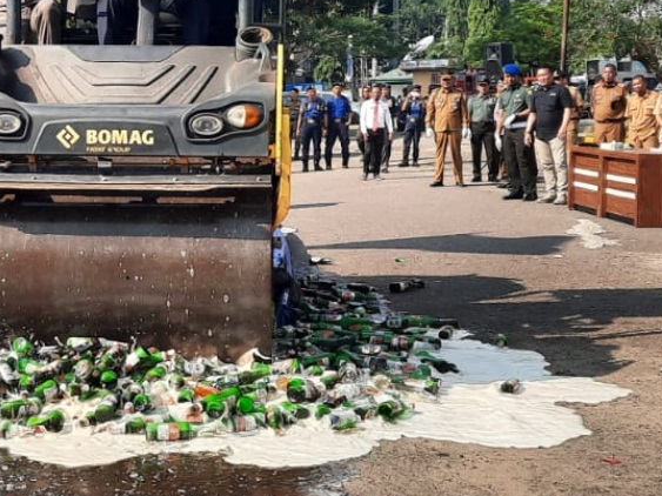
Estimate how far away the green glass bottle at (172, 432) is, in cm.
538.7
